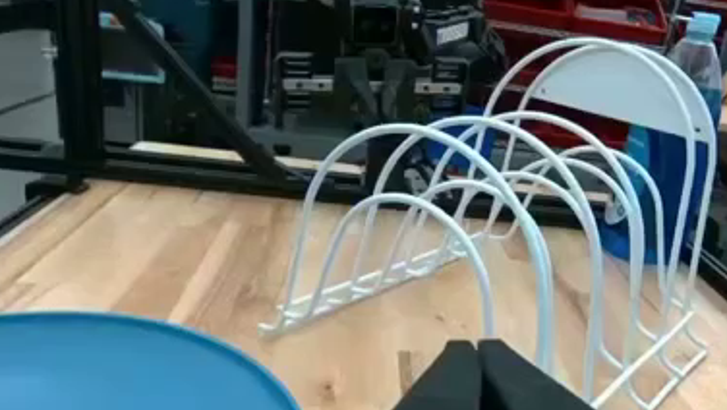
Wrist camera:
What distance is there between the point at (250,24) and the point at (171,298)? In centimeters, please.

Roughly 225.4cm.

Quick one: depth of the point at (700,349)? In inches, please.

20.3in.

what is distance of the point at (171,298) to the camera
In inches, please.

Somewhere near 20.4in.

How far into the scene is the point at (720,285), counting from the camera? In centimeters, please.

Roughly 64.6cm.

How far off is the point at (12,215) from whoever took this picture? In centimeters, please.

65.3cm.

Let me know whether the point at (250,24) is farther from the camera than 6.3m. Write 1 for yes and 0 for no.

0

